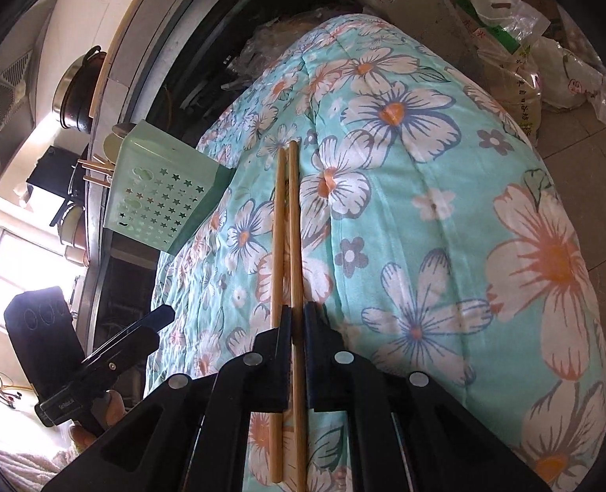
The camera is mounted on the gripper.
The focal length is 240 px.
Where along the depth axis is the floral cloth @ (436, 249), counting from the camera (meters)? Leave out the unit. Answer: 0.076
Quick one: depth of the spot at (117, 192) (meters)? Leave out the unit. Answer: 0.238
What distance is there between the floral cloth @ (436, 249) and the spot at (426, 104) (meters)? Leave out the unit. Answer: 0.081
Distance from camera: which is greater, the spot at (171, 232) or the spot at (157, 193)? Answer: spot at (171, 232)
